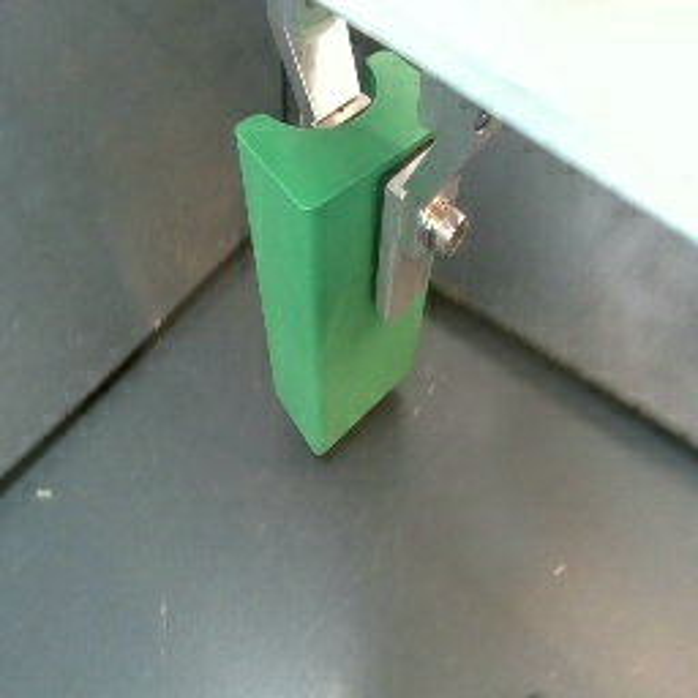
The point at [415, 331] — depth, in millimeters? around 201 millimeters
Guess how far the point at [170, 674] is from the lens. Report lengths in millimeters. around 157 millimeters
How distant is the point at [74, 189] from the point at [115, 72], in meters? around 0.053 meters
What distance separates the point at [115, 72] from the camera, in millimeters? around 222 millimeters
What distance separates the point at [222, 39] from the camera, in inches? around 10.1 inches
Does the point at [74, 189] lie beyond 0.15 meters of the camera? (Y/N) Y
